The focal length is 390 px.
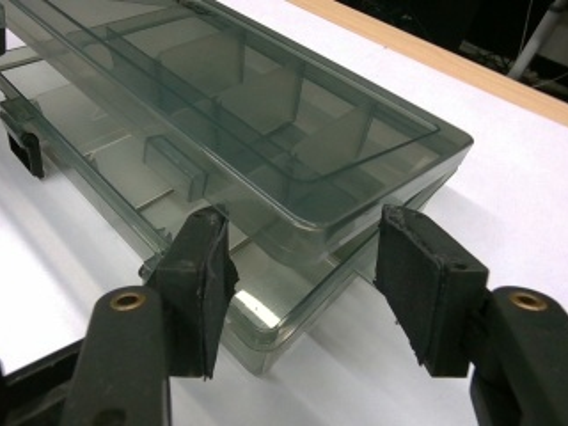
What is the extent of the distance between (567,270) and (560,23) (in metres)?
1.497

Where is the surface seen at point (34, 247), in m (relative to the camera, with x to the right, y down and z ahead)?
(-0.107, 0.015, 0.162)

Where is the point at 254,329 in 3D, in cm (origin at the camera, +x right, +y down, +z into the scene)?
(-0.8, 3.1, 10.4)

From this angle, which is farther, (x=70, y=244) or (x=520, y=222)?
(x=520, y=222)

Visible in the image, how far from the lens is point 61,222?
0.566ft

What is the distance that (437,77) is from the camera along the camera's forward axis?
313 mm

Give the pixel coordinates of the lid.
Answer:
[252, 98]

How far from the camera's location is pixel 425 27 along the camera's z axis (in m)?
1.685

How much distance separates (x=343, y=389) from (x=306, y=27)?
311mm

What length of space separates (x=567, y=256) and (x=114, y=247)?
22.1 centimetres

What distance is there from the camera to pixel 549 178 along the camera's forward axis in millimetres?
240

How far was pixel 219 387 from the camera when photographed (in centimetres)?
13.6

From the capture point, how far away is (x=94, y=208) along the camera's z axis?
180 mm

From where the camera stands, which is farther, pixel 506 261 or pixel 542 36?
pixel 542 36

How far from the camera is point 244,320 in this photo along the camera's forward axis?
10.2 cm

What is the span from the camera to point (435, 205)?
212mm

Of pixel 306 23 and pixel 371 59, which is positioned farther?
pixel 306 23

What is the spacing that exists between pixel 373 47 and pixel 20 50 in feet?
0.868
